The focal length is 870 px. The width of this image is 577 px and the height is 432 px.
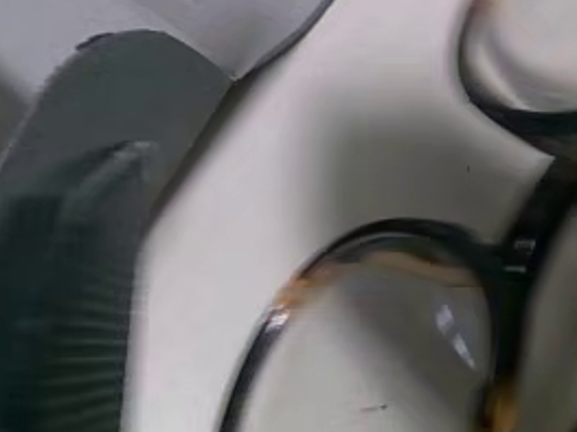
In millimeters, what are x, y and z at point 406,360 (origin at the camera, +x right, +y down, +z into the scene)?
(16, 19, 118)

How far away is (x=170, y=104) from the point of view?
0.423 ft

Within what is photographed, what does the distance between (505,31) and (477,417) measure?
5.4 cm

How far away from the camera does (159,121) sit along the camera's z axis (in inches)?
5.08

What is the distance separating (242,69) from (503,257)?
0.052 m

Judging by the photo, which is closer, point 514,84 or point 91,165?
point 91,165

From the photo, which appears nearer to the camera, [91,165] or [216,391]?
[91,165]

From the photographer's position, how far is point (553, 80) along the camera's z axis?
0.389 ft

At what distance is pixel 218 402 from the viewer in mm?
129

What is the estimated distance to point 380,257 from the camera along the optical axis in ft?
0.405

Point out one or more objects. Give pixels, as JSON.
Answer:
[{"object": "glasses", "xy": [556, 156]}]

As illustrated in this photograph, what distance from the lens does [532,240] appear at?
0.112 m

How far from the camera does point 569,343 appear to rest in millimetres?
108

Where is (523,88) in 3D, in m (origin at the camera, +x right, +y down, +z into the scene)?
(0.033, -0.018, 0.120)

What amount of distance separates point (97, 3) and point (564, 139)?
0.090 m

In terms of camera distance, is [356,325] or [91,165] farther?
[356,325]

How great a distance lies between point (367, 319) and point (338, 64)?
40 mm

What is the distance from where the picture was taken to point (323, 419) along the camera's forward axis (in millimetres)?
122
